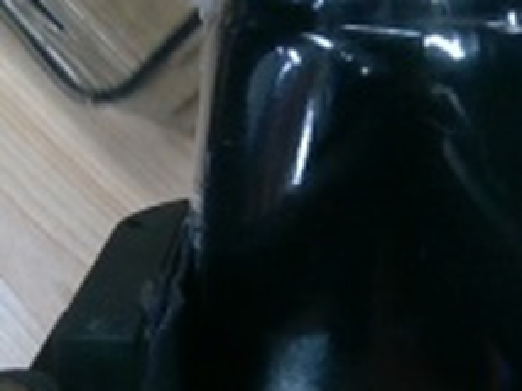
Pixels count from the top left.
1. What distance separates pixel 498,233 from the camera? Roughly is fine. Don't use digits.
seventy-four millimetres
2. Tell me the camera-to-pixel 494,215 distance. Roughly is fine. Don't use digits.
seventy-four millimetres
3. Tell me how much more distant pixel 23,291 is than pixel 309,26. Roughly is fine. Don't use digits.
one hundred seventy-two millimetres
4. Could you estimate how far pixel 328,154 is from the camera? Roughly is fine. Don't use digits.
seventy-four millimetres
